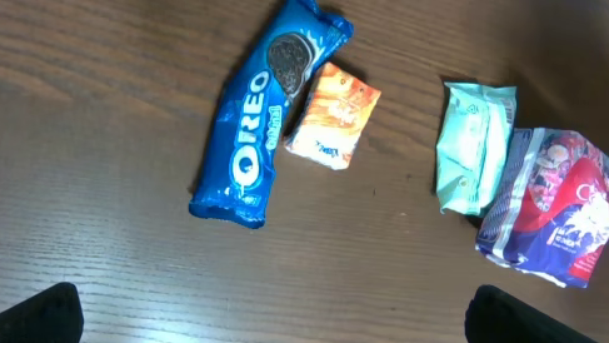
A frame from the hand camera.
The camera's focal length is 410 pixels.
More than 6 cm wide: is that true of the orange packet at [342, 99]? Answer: No.
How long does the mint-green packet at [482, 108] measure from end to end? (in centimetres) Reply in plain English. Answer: In real life, the mint-green packet at [482, 108] is about 12.0 cm long.
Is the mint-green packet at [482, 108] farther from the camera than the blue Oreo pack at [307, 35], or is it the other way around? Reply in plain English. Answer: Measured from the camera, the farther of the mint-green packet at [482, 108] and the blue Oreo pack at [307, 35] is the mint-green packet.
